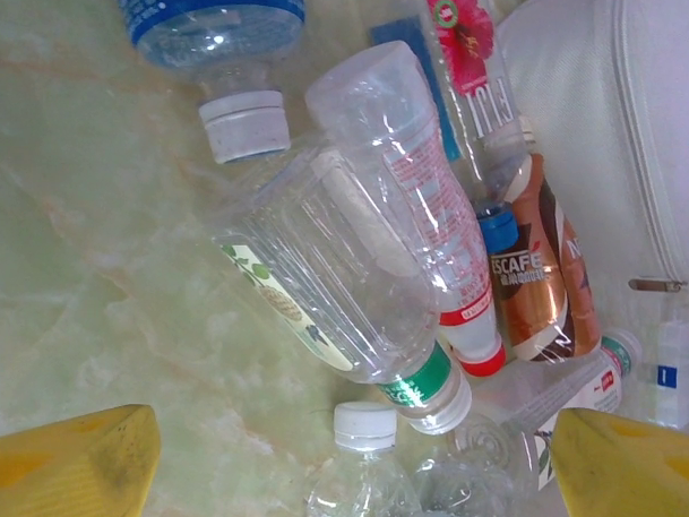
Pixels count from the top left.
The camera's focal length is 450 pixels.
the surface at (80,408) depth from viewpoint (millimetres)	166
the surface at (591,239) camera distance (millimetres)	334
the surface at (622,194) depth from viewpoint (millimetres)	298
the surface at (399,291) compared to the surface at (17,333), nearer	surface at (17,333)
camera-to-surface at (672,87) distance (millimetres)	290
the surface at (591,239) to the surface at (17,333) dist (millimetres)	354
